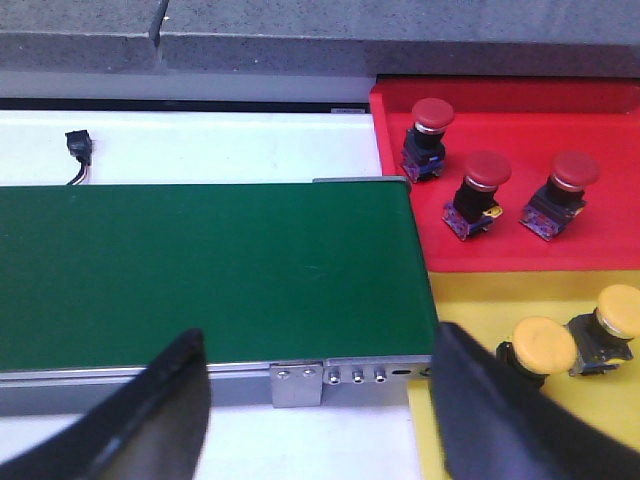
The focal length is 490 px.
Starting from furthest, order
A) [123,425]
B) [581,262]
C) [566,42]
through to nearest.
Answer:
[566,42] → [581,262] → [123,425]

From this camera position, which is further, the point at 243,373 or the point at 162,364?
the point at 243,373

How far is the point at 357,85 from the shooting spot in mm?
534

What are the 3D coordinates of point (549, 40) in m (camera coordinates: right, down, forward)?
(0.227, -0.184, 0.486)

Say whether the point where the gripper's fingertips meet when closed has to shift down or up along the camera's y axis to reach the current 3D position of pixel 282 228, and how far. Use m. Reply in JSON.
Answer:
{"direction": "up", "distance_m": 0.032}

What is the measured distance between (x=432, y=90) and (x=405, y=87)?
0.030 m

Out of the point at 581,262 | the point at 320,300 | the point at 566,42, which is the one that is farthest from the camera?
the point at 566,42

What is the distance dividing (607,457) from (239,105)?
0.533 m

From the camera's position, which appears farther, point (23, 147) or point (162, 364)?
point (23, 147)

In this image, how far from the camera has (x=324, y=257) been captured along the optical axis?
1.142 feet

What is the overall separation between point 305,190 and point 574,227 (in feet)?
0.845

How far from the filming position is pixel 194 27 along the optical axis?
475 millimetres

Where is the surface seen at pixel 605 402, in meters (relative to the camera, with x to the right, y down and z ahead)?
(0.207, 0.125, 0.356)

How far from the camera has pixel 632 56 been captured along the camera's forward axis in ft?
1.636

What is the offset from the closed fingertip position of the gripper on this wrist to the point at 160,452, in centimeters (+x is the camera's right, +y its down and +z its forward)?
(-3.0, 0.6, -3.2)

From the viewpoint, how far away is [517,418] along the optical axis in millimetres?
74

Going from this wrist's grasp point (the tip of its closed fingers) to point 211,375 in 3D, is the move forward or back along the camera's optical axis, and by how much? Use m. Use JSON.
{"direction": "forward", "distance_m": 0.184}

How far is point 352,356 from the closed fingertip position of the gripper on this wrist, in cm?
19.2

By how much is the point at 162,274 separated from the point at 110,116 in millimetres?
280

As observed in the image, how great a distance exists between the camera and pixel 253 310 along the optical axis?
320 millimetres

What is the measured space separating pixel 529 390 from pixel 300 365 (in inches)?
8.93

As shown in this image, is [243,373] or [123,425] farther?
[243,373]

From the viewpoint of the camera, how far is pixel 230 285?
1.088ft

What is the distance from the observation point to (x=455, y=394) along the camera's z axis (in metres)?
0.100

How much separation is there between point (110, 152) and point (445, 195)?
13.32 inches

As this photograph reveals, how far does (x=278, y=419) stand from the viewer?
344 mm

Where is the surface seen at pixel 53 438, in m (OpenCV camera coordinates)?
(-0.038, 0.030, 0.071)
